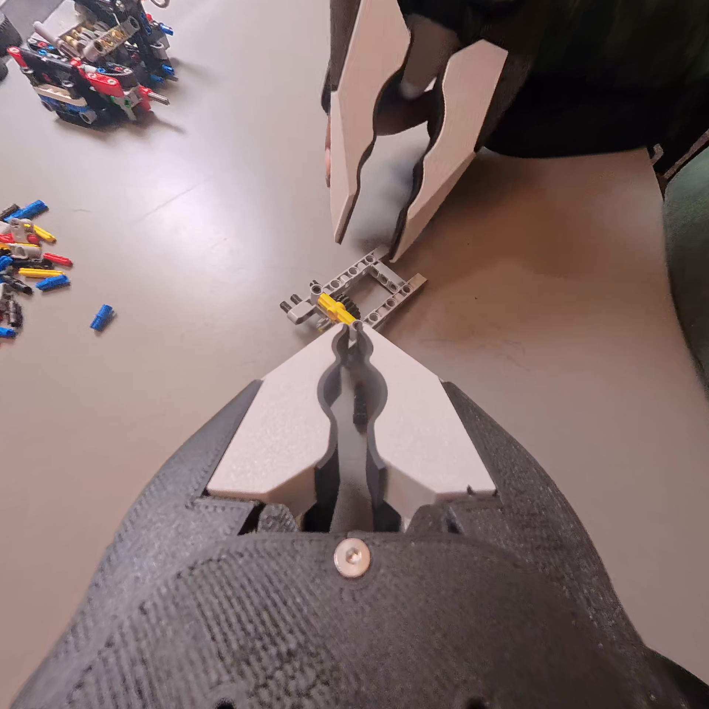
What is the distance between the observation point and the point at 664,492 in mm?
164

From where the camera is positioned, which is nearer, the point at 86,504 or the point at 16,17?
the point at 86,504

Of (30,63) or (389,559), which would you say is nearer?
(389,559)

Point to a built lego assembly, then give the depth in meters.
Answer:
(92, 69), 0.218 meters

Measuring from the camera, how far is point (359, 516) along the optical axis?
5.93 inches

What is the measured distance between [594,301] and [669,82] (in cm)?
21.0

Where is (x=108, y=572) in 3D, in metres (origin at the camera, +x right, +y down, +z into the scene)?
(-0.043, 0.038, 0.052)

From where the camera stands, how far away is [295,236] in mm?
211

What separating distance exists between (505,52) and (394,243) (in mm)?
95

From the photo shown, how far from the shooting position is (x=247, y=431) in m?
0.078

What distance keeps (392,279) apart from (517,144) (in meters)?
0.180

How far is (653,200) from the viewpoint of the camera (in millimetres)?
248

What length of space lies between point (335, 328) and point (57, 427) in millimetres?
158

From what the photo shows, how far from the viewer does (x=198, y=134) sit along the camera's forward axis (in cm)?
23.9

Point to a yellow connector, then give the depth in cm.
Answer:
[332, 307], 16.4 cm

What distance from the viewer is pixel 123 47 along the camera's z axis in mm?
240

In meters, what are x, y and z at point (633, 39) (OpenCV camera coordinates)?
(0.213, -0.241, 0.227)

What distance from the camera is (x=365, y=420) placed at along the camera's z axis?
0.535ft

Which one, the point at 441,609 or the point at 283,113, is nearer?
the point at 441,609
